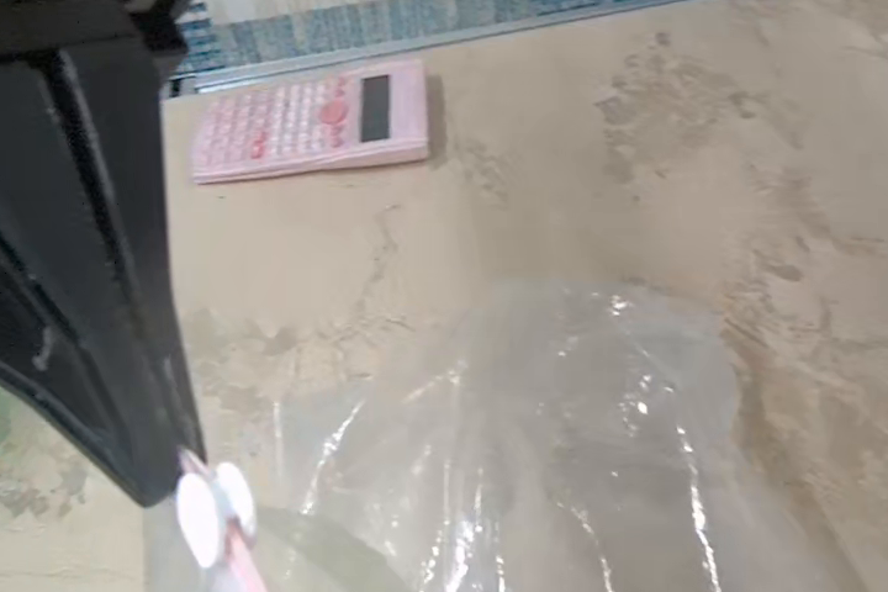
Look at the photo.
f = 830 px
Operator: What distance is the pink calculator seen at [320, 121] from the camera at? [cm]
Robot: 53.5
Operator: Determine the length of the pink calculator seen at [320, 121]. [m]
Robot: 0.157
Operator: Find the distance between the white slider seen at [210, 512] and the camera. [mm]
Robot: 153
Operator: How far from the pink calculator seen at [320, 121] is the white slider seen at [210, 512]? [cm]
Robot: 40.3
